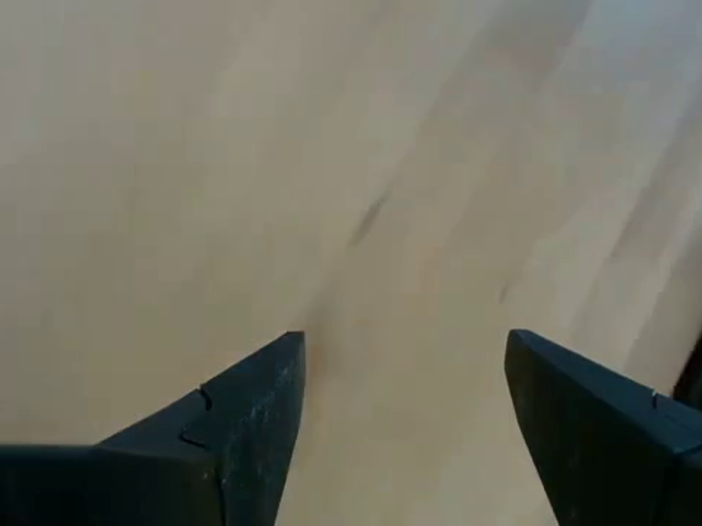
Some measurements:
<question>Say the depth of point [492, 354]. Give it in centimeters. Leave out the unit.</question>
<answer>26.6</answer>
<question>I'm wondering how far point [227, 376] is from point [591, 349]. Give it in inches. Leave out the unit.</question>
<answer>10.6</answer>
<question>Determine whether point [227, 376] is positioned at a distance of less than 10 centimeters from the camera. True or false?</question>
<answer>True.</answer>
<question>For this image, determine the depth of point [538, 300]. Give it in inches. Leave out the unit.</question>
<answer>10.9</answer>
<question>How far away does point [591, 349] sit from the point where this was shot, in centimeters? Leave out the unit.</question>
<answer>28.7</answer>
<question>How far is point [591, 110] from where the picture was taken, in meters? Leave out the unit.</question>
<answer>0.291</answer>
